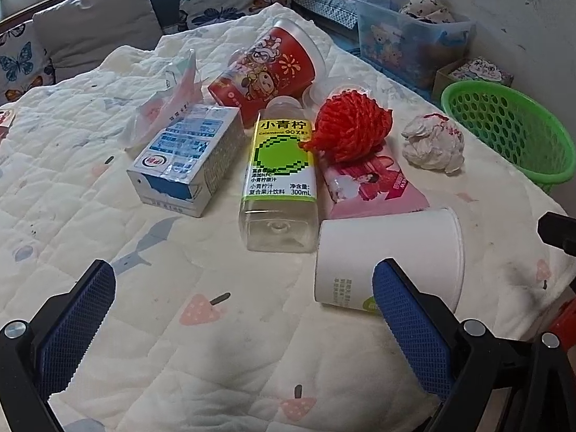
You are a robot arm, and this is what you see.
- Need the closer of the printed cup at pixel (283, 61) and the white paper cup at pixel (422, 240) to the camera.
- The white paper cup
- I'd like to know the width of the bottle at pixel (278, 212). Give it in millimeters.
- Roughly 49 mm
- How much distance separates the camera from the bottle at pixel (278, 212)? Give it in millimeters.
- Roughly 213 mm
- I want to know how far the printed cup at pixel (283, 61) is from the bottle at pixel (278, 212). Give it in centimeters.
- Roughly 17.5 cm
